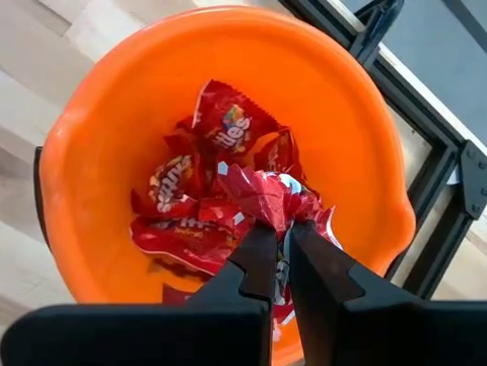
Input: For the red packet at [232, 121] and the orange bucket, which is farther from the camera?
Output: the red packet
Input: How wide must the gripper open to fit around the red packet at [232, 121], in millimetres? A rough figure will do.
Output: approx. 49 mm
